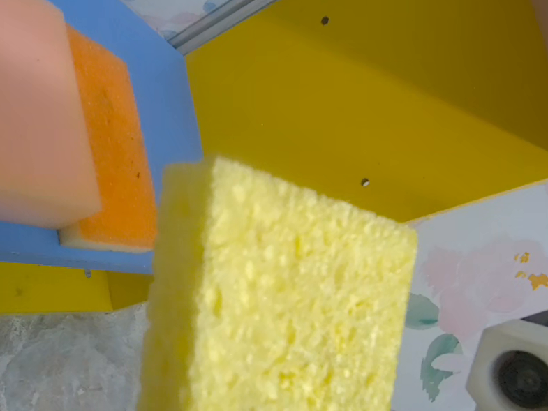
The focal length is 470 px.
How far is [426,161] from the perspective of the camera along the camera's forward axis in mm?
374

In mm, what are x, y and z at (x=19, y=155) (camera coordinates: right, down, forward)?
(-103, -19, 179)

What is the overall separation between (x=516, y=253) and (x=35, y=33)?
0.624 m

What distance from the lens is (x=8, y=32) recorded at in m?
0.195

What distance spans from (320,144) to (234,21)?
20.11 inches

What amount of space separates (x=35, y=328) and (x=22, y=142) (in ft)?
0.768

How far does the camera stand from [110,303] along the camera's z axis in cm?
44.7

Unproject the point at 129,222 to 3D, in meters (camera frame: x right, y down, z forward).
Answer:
(-0.082, 0.009, 0.254)

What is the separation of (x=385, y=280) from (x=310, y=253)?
3.1 cm

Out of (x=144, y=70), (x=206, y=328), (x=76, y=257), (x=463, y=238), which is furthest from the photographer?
(x=463, y=238)

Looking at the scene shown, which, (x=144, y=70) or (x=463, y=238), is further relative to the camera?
(x=463, y=238)

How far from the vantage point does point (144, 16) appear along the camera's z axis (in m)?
0.795

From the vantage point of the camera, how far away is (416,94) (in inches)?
15.13

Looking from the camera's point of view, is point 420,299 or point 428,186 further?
point 420,299

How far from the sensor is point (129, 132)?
28.2cm

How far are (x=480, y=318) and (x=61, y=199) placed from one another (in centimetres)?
60.5

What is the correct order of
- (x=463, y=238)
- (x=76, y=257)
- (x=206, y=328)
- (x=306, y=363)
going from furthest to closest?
(x=463, y=238), (x=76, y=257), (x=306, y=363), (x=206, y=328)

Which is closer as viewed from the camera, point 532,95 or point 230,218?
point 230,218

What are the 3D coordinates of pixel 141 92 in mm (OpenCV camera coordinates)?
(-103, -79, 360)

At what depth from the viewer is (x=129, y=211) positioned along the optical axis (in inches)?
10.13

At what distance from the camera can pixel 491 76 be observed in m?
0.370

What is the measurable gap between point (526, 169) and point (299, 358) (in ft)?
0.986

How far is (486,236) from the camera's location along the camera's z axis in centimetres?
67.9
